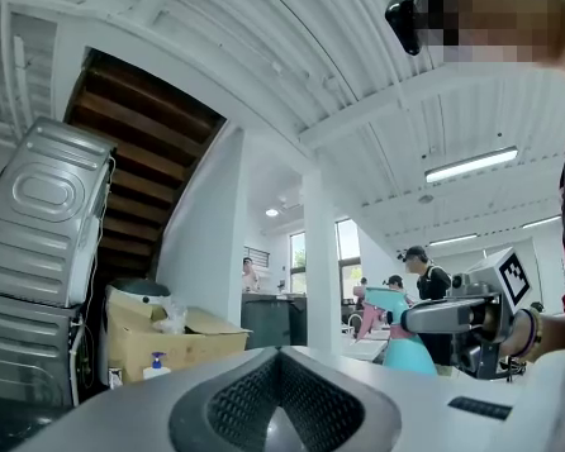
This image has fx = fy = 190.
Which is nearer to us in this shot, the bottle at (412,355) or the spot at (318,314)? Tell me briefly.
Looks like the bottle at (412,355).
Which is nearer to us in this shot, the spot at (345,252) or the spot at (267,112)? Tell me briefly.
Looks like the spot at (267,112).
Which is nearer to us in this shot, the spot at (179,127) or the spot at (354,247)? Tell me briefly.
Looks like the spot at (179,127).
What's the range from the camera to the spot at (323,131)? Measure in m. Answer in a sentence.
The spot at (323,131) sits about 1.83 m away.
How much distance separates the camera from the spot at (94,289)? Measure in m. Tell me briefly.
1.59 m from the camera.
I'd like to know the distance between the spot at (318,314) and the bottle at (412,355). Measure in m. Answer in a sentence.
That's roughly 1.56 m.
What's the as-the-crow-flies distance from the spot at (354,247) to the spot at (94,289)? Measure in m. Tell me briefly.
Best guess: 6.01 m.
